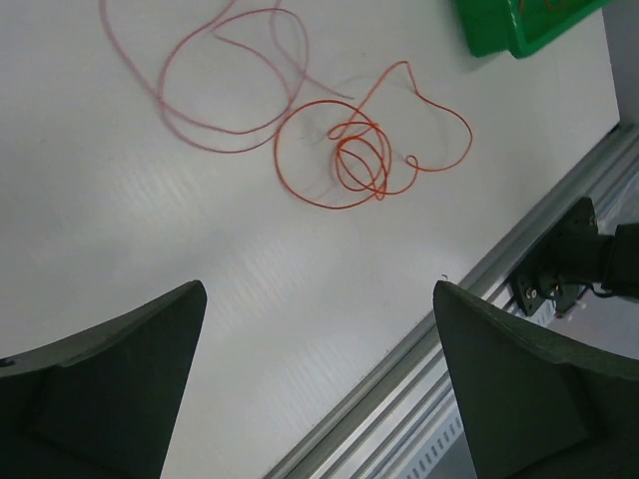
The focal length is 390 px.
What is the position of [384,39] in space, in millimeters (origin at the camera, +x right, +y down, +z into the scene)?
(57, -188, 355)

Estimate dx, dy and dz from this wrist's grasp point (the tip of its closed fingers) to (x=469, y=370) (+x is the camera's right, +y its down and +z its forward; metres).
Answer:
(0.045, 0.020, -0.034)

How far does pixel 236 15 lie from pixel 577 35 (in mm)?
478

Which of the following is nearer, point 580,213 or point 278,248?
point 278,248

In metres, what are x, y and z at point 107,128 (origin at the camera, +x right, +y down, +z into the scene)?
(-0.138, -0.076, 0.250)

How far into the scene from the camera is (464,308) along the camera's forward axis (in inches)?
4.71

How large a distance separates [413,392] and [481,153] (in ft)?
0.903

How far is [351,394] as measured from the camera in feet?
1.241

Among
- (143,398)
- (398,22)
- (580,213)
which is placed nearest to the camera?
(143,398)

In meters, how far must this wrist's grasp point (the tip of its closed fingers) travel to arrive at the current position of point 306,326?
0.201

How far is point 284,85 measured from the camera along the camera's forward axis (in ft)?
1.016

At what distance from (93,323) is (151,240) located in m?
0.065

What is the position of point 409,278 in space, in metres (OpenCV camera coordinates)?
(0.090, 0.034, 0.401)

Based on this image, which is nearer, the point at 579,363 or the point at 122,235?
the point at 579,363

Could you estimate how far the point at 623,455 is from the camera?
6.0cm

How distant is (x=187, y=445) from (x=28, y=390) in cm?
27.5

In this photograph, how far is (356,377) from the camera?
379 millimetres

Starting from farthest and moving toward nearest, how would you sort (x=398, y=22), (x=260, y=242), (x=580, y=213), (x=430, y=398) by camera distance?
(x=580, y=213)
(x=430, y=398)
(x=398, y=22)
(x=260, y=242)

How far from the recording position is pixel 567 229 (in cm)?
53.1

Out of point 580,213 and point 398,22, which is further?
point 580,213

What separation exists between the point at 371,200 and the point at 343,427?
220 mm

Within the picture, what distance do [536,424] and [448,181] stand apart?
0.365 metres

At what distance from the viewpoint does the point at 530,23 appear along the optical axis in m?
0.443

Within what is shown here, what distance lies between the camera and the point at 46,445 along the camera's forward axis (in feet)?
0.219

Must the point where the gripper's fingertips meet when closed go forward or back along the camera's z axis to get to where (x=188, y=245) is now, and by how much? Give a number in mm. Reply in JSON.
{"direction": "forward", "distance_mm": 134}

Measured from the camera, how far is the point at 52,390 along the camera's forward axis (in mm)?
67

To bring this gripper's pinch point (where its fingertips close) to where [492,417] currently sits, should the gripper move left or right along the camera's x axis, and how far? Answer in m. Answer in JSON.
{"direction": "right", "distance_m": 0.046}
